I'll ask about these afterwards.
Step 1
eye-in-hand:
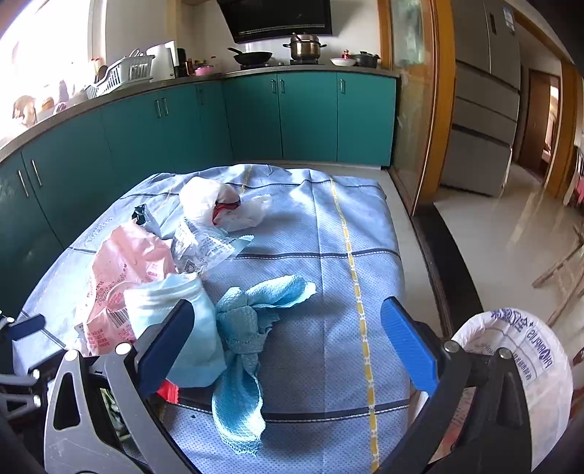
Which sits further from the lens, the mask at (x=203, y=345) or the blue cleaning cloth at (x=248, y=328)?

blue cleaning cloth

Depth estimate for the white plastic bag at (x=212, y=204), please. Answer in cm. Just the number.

25.2

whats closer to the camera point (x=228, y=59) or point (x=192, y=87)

point (x=192, y=87)

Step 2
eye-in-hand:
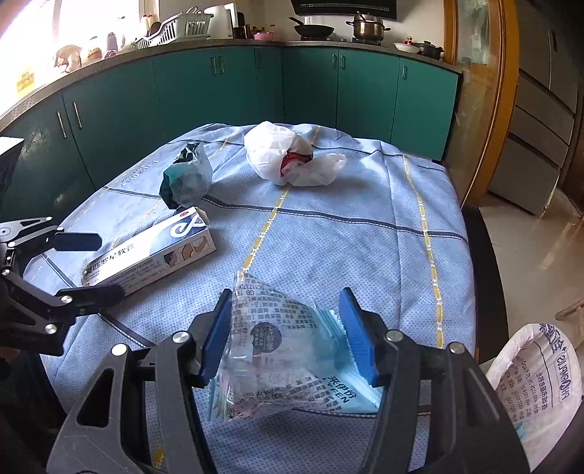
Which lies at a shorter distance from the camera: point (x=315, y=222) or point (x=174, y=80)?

point (x=315, y=222)

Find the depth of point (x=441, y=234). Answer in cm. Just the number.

19.5

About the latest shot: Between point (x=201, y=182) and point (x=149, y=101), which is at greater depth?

point (x=149, y=101)

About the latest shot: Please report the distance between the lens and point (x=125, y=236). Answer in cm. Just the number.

20.4

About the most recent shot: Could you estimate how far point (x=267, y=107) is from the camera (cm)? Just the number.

136.9

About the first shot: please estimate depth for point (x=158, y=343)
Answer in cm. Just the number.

7.1

